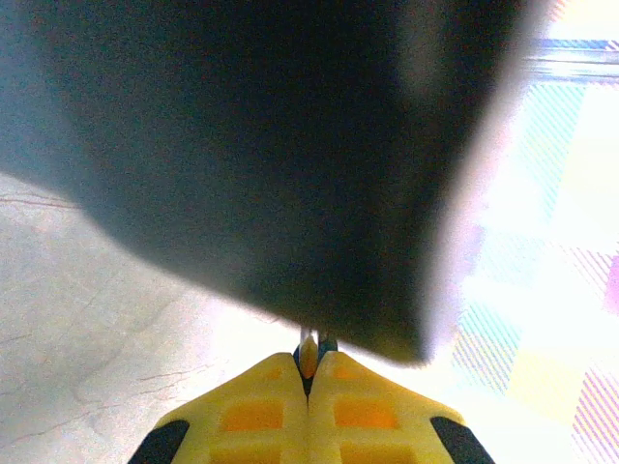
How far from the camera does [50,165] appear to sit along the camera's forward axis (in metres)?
0.071

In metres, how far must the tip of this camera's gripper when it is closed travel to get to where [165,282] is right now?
0.047

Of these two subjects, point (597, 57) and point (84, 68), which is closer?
point (84, 68)

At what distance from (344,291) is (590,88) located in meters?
0.760

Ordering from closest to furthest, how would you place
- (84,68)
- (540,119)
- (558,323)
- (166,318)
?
(84,68) → (166,318) → (558,323) → (540,119)

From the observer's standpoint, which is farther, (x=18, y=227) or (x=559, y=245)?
(x=559, y=245)

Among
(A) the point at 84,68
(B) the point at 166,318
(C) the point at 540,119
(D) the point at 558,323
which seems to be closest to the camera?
(A) the point at 84,68

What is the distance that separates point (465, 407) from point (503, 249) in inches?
10.22

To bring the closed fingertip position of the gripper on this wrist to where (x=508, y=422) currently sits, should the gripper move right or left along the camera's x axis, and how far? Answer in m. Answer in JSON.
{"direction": "right", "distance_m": 0.308}

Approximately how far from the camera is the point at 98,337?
3.55 inches

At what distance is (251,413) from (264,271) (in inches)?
1.09

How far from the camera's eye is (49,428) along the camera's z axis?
3.33 inches

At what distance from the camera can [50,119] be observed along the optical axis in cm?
6.8

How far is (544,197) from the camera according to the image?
0.616 metres

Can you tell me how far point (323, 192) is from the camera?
7.6 cm

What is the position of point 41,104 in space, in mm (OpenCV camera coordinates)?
(-46, -23, 66)

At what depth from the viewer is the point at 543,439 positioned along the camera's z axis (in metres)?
0.548

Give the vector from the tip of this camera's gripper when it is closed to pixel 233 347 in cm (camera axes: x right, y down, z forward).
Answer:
(-2.8, 0.9, 5.4)

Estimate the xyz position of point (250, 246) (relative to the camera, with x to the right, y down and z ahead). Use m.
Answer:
(-0.011, 0.003, 0.079)

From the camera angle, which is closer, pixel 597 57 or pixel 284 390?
pixel 284 390

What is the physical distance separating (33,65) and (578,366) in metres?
0.700

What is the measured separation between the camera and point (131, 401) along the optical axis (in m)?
0.105

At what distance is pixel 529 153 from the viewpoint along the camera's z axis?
0.639 m

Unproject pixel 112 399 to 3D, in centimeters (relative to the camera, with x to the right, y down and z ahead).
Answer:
(-5.0, 4.4, 9.9)

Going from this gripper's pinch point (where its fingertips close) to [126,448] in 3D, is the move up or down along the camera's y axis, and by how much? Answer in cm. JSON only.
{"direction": "down", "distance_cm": 2.7}

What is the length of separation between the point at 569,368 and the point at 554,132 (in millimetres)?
378
